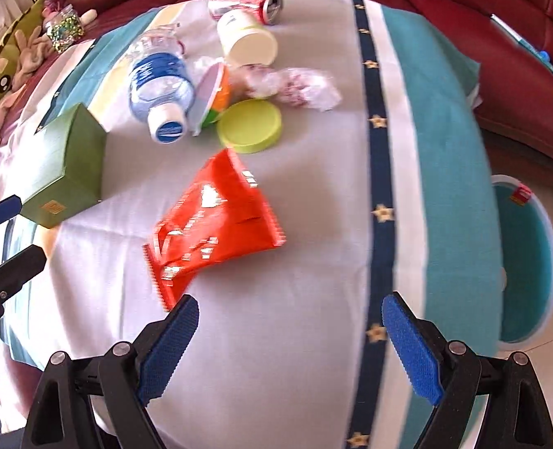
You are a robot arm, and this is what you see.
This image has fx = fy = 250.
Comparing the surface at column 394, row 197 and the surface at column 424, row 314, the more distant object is the surface at column 394, row 197.
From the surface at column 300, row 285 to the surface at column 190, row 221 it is 8.8 cm.
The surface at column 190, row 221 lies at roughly 16.7 cm from the camera.
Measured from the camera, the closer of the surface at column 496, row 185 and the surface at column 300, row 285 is the surface at column 300, row 285.
